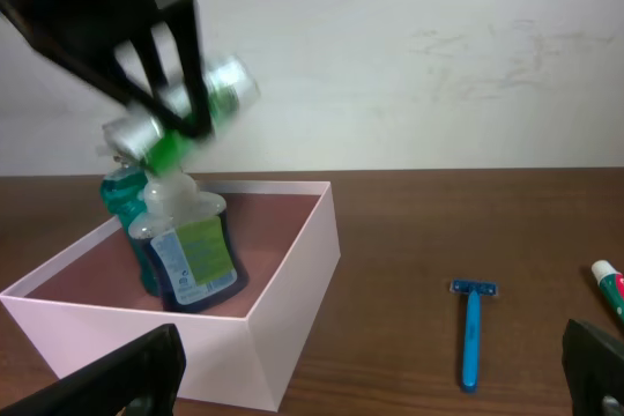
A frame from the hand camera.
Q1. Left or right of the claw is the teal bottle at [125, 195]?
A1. left

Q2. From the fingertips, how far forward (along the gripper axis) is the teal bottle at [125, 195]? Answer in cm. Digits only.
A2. 23.0

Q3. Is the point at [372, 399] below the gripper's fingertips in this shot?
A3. yes

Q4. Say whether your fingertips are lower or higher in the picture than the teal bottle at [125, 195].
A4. lower

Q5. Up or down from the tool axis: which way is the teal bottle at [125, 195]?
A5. down

